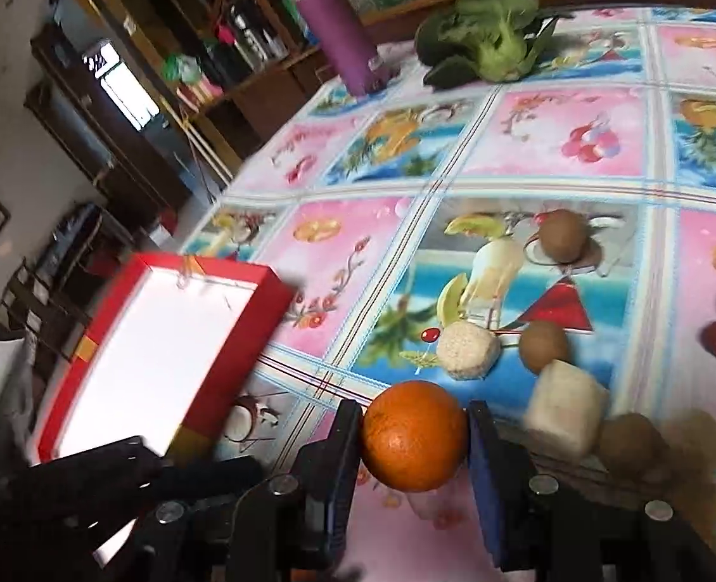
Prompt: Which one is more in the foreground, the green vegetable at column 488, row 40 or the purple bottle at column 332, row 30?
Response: The green vegetable.

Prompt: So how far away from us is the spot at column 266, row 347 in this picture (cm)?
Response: 23.5 cm.

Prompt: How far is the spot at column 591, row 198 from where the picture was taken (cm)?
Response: 17.4 cm.

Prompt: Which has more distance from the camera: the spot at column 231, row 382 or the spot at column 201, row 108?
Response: The spot at column 201, row 108.

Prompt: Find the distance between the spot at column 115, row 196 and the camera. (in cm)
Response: 368.1 cm.

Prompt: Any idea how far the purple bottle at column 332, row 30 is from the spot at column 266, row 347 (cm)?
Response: 38.1 cm.

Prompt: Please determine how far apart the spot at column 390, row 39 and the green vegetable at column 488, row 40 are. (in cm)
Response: 107.7 cm.

